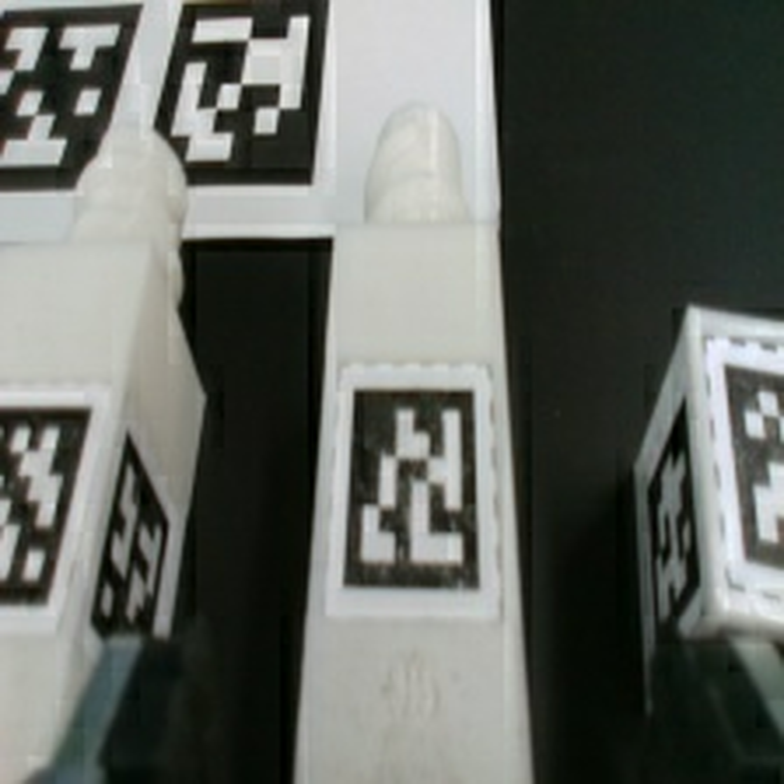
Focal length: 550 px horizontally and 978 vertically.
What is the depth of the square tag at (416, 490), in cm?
8.1
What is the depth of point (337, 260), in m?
0.10
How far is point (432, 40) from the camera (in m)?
0.17
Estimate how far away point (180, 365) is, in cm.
11.1
